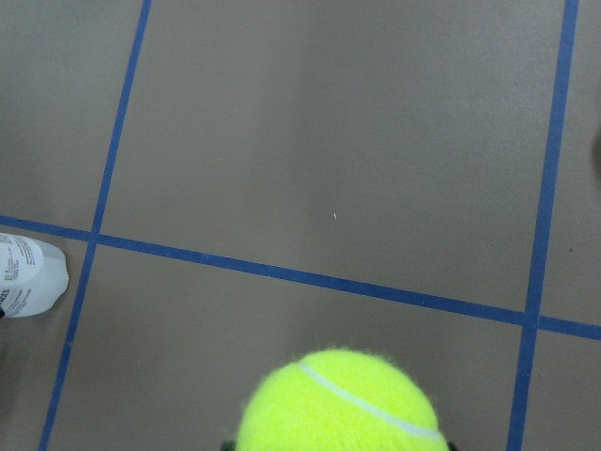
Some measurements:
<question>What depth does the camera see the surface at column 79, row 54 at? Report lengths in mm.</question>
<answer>It's 467 mm away.</answer>
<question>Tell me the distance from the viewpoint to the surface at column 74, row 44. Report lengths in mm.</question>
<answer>Approximately 471 mm.</answer>
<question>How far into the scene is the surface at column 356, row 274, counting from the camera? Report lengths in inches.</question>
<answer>Estimated at 14.3 in.</answer>
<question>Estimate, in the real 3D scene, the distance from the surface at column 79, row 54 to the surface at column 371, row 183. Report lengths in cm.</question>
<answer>Straight line: 34.9 cm.</answer>
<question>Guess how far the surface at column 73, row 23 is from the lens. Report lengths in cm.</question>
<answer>Around 47.5 cm.</answer>
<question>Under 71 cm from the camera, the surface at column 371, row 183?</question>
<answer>yes</answer>
